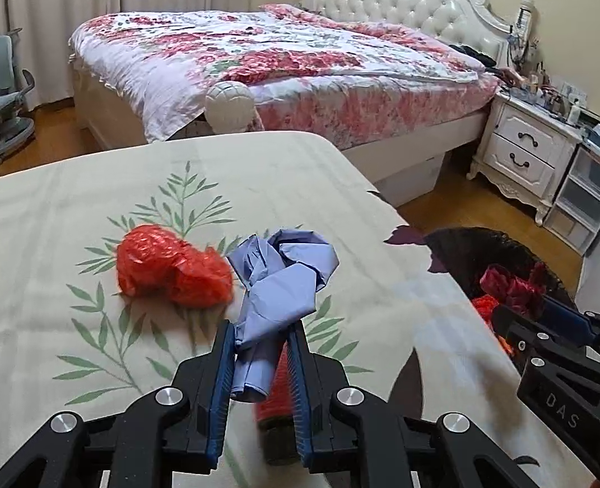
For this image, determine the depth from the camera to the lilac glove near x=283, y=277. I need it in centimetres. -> 12.0 cm
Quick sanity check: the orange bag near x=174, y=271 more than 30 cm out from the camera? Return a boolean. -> false
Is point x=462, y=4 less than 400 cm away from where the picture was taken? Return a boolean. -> true
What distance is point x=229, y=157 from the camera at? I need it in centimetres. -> 36.0 cm
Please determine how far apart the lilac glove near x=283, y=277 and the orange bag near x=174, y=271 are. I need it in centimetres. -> 9.3 cm
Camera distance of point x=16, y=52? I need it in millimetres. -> 1509 mm
